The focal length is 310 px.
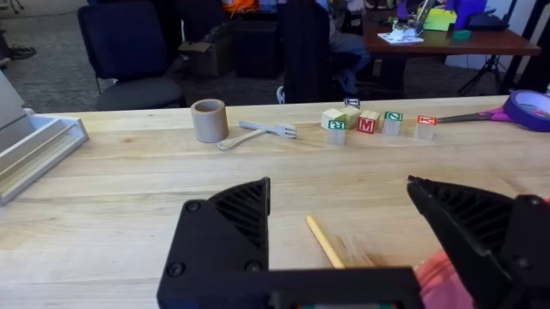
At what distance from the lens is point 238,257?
11.0cm

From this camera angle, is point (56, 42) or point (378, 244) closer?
point (378, 244)

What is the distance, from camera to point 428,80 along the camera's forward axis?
2657 millimetres

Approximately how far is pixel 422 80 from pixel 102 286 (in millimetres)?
2859

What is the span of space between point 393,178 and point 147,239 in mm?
343

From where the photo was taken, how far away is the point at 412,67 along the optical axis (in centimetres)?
291.2

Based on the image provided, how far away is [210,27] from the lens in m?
2.759

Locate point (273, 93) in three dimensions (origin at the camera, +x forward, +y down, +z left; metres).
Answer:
(2.668, -0.547, -0.011)

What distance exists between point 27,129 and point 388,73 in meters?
1.368

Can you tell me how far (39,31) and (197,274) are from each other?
544.4 centimetres

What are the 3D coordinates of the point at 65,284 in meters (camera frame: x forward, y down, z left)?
(0.329, 0.133, 0.217)

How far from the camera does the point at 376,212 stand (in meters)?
0.405

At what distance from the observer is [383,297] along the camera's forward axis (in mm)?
86

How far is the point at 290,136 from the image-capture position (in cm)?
55.5

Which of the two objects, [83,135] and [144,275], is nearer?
[144,275]

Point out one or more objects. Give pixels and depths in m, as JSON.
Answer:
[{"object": "yellowish-tan pen", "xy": [326, 240], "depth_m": 0.360}]

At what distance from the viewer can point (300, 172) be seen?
18.66 inches

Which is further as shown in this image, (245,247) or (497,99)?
(497,99)
